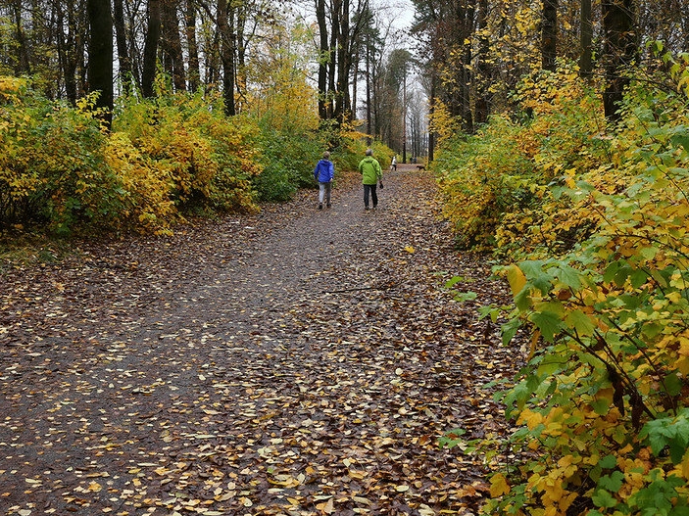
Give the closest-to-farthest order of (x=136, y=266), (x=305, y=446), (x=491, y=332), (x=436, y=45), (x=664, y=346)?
(x=664, y=346) < (x=305, y=446) < (x=491, y=332) < (x=136, y=266) < (x=436, y=45)

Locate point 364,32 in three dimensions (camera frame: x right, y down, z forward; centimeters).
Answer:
(153, -1748, 4321)

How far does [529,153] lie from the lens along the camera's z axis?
9.50 m

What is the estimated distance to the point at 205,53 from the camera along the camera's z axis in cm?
1984

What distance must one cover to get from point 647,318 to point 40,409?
4965 mm

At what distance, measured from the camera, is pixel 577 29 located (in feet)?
53.9

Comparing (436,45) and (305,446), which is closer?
(305,446)

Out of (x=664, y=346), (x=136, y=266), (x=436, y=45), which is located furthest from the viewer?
(x=436, y=45)

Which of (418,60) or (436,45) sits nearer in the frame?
(436,45)

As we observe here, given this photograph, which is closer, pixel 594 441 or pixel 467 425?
pixel 594 441

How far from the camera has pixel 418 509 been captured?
409 centimetres

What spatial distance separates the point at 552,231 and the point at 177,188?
10385mm

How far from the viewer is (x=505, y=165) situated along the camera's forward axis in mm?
9412

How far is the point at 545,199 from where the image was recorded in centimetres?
719

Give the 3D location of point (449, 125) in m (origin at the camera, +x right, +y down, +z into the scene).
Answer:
(4.57, -5.78, 24.53)

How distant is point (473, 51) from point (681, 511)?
1786cm

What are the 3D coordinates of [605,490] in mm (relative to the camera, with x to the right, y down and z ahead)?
(1306, 1145, 2983)

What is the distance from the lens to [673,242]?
3.08 m

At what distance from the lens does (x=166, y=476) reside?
4525 mm

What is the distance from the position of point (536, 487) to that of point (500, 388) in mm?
2527

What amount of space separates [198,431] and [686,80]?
15.0 ft

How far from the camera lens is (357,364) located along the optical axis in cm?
650

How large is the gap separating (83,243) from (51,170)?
1372 mm
